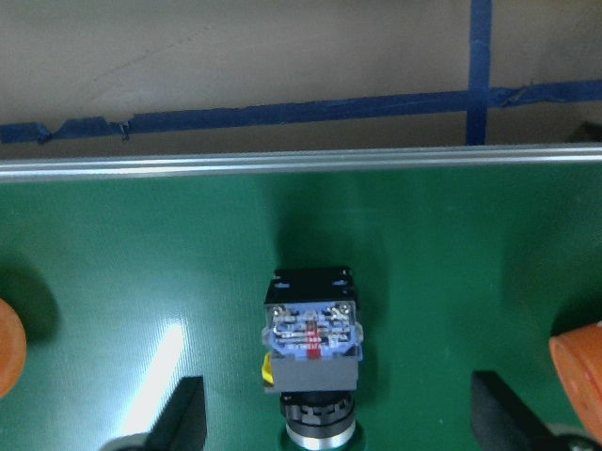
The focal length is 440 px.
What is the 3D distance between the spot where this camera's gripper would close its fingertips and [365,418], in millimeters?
53

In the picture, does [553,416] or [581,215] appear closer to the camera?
[581,215]

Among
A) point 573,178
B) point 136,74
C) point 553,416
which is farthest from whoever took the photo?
point 136,74

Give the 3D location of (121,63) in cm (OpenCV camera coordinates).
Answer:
(-8.9, -8.0, 21.5)

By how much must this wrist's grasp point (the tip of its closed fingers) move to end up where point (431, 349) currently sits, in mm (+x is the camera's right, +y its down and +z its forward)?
(43, -5, 26)

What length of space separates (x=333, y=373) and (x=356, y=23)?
0.511 feet

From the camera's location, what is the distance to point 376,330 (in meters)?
0.183

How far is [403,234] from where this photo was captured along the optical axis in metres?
0.167

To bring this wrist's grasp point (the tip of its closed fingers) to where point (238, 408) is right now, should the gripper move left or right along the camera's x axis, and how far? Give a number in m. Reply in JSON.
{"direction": "left", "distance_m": 0.041}

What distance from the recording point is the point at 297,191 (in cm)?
16.2

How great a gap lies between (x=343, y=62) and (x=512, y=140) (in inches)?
3.70

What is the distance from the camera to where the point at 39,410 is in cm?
20.7

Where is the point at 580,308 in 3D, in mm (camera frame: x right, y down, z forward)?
(112, 34, 176)

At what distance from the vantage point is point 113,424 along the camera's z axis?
8.17 inches

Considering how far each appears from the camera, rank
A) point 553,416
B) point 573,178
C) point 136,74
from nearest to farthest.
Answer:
point 573,178
point 553,416
point 136,74

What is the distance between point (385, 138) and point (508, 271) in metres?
0.090

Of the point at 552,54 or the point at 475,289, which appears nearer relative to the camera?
the point at 475,289

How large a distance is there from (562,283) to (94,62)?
234mm

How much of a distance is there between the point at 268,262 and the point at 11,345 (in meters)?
0.111

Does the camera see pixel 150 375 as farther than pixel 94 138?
No

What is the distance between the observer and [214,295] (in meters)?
0.181

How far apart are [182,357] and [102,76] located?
0.143 metres

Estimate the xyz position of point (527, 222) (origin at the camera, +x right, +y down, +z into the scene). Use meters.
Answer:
(0.084, -0.001, 0.163)

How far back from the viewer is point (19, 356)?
0.180 metres

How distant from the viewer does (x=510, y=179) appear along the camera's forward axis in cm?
15.7

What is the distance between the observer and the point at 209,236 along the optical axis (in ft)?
0.560

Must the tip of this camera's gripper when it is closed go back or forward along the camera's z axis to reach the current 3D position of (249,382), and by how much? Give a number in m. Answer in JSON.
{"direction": "forward", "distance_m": 0.036}
